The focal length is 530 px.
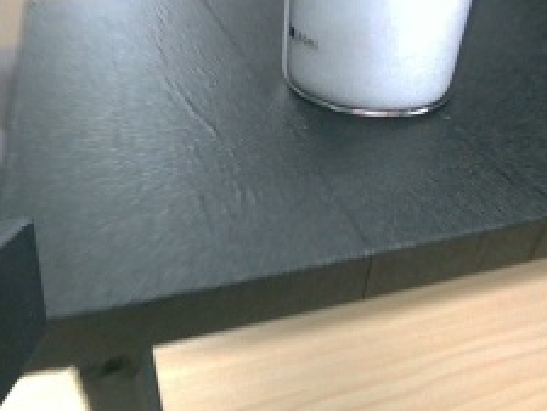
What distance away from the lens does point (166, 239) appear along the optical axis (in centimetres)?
16.9

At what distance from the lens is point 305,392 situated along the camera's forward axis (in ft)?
1.10

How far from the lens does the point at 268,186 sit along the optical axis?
190 millimetres

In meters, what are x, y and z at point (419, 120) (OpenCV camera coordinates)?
(0.061, -0.036, 0.222)

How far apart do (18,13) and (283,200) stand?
146.3 cm

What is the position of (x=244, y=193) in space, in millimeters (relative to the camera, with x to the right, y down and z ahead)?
(-10, -4, 187)

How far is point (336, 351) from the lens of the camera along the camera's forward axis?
0.36 metres

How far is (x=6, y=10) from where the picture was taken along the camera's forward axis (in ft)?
4.46

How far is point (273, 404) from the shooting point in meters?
0.33

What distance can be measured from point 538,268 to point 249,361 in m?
0.24

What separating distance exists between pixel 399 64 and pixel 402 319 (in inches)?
8.70

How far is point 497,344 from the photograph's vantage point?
366 millimetres

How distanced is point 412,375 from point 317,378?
0.202ft

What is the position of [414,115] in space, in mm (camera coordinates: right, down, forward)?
(59, -38, 225)

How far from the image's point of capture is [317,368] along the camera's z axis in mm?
349

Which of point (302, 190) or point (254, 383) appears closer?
point (302, 190)

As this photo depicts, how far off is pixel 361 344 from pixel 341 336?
1.4 cm

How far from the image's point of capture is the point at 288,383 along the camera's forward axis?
34.1 cm

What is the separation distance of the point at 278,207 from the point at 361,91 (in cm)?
7.1
